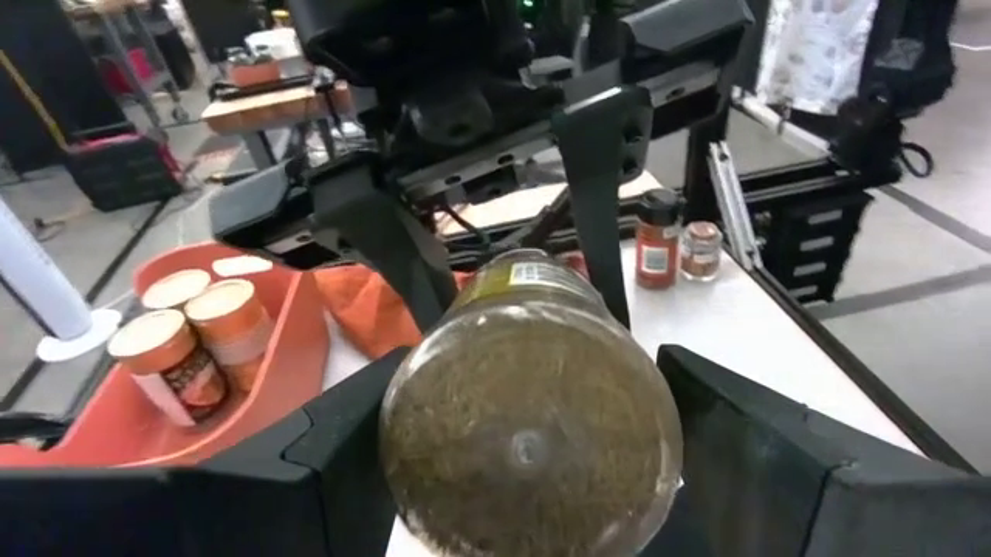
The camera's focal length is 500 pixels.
Hit the black lid from its left side, as seen in the image: would it move toward the picture's middle? no
From the wrist camera's view, which side of the black lid faces away from the gripper: left or right? right
